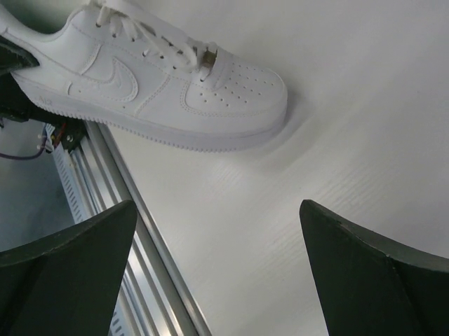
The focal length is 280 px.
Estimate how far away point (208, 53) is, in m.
0.237
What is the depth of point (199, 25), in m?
0.394
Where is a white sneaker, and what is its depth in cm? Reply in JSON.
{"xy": [181, 92], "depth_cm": 24.3}
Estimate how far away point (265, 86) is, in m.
0.262
